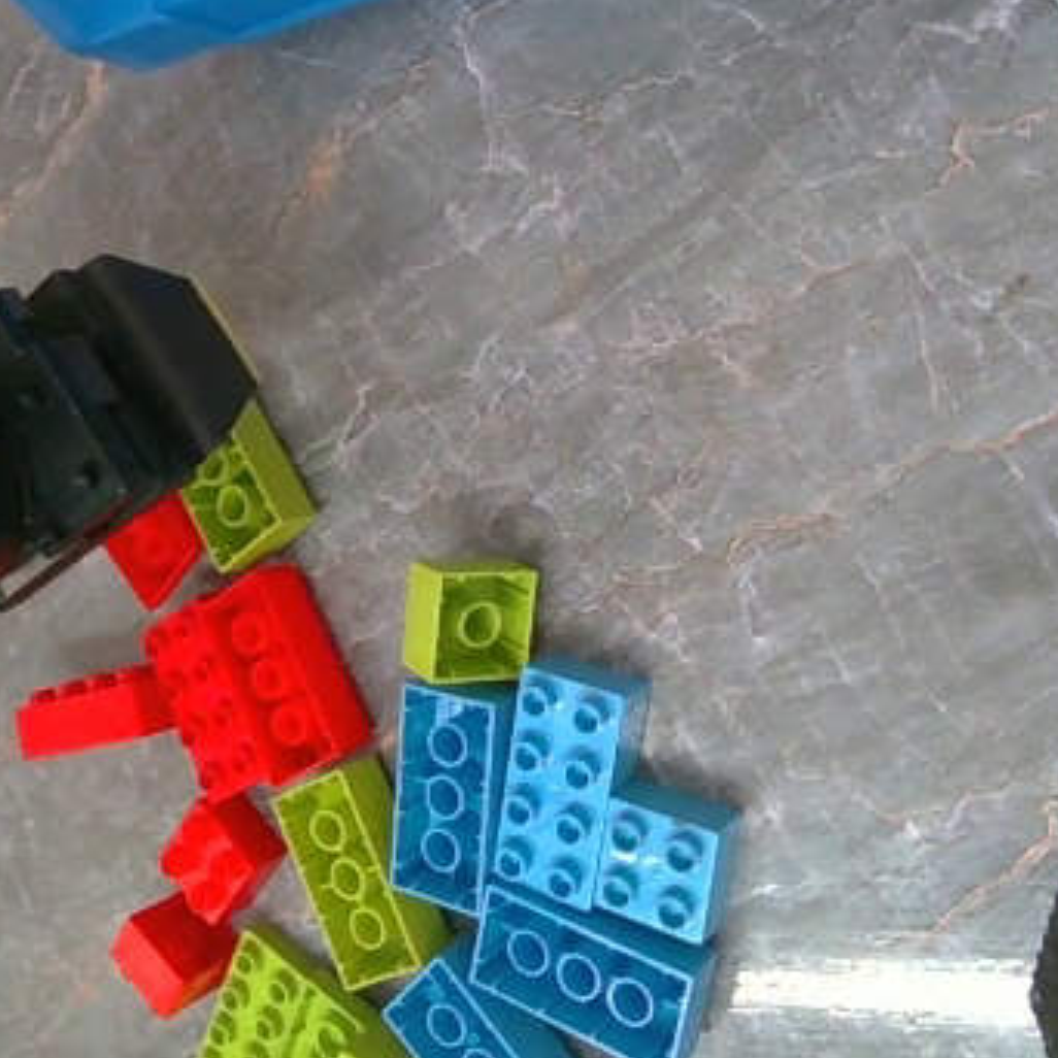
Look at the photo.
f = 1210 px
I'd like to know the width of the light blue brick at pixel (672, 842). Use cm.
approx. 3.4 cm

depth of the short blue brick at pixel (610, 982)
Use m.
approx. 0.330 m

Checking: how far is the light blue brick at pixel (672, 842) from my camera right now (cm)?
approx. 31.4 cm

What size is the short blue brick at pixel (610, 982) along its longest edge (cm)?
approx. 6.8 cm

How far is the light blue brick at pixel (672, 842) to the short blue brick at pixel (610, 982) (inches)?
approx. 1.9 in

